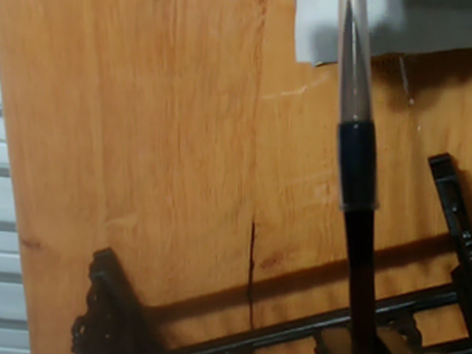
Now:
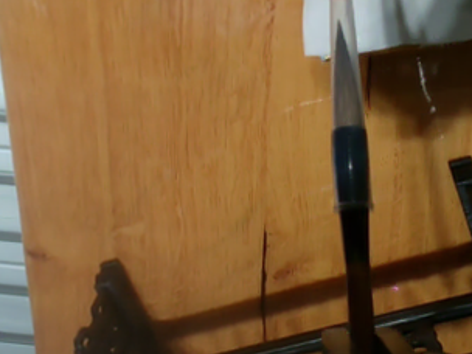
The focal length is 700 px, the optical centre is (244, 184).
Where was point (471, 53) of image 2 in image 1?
[451, 57]
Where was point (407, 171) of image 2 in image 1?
[389, 167]
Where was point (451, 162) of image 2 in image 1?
[430, 159]
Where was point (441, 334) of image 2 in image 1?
[419, 321]
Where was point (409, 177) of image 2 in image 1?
[390, 173]
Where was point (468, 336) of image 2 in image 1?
[443, 322]
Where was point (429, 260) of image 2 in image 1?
[408, 249]
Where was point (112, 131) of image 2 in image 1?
[106, 126]
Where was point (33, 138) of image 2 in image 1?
[28, 133]
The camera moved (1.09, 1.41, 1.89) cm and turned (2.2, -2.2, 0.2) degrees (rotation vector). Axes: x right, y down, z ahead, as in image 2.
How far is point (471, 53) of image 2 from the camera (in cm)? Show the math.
Same point in image 1: (451, 57)
Lens distortion: small
Without the rotation = (451, 57) rotated by (-2.2, 2.2, -0.2) degrees = (479, 82)
Disparity in y = 82 − 53 = 29 px
Pixels from centre = 82 − 184 = -102 px
Depth = (focal length × move down − pixels from centre × move ahead) / disparity = (700 × 1.41 − (-102) × 1.89) / 29 = (987 − (-192.78)) / 29 = 1179.78 / 29 = 40.7 cm
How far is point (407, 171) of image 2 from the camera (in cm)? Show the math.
Same point in image 1: (389, 167)
Lens distortion: small
Without the rotation = (389, 167) rotated by (-2.2, 2.2, -0.2) degrees = (417, 193)
Disparity in y = 193 − 171 = 22 px
Pixels from centre = 193 − 184 = 9 px
Depth = (focal length × move down − pixels from centre × move ahead) / disparity = (700 × 1.41 − 9 × 1.89) / 22 = (987 − 17.01) / 22 = 969.99 / 22 = 44.1 cm
